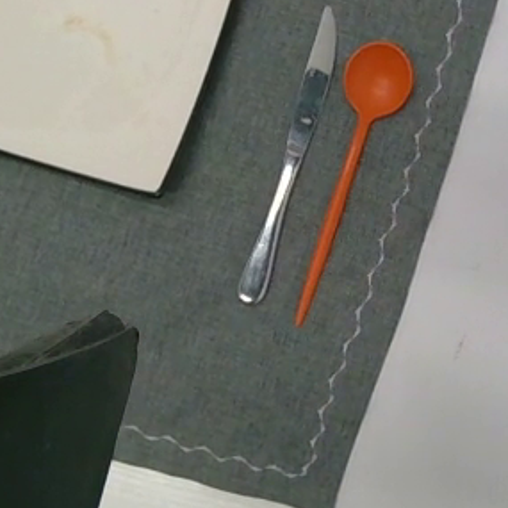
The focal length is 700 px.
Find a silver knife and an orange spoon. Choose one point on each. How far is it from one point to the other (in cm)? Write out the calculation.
Silver knife: pixel (257, 273), depth ≈ 41.9 cm
Orange spoon: pixel (378, 72), depth ≈ 41.7 cm
Offset in the image plane ≈ 14.0 cm
Depth offset = 41.9 - 41.7 = 0.2 cm
Total distance = sqrt(offset in the image plane^2 + depth offset^2) = sqrt(14.0^2 + 0.2^2) = 14.0 cm
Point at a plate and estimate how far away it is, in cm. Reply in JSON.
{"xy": [38, 15], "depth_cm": 41.5}
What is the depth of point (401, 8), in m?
0.430
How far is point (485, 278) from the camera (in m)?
0.424
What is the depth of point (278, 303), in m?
0.419
